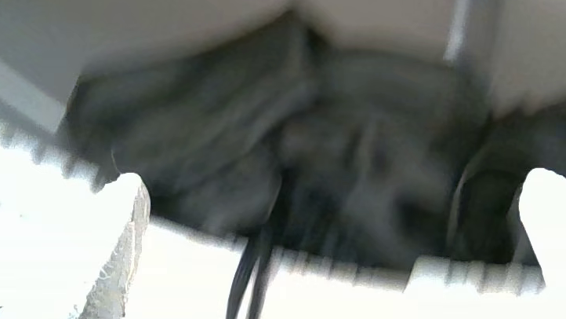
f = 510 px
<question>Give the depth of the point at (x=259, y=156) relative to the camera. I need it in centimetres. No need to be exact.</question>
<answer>22 cm</answer>
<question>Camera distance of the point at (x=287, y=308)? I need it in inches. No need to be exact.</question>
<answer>7 in</answer>
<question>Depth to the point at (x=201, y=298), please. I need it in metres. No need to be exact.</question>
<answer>0.17 m</answer>
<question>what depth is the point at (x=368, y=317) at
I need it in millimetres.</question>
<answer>158 mm</answer>
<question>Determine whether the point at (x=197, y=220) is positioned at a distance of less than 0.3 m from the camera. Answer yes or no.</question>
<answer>yes</answer>
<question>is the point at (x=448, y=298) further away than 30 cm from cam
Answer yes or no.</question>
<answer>no</answer>
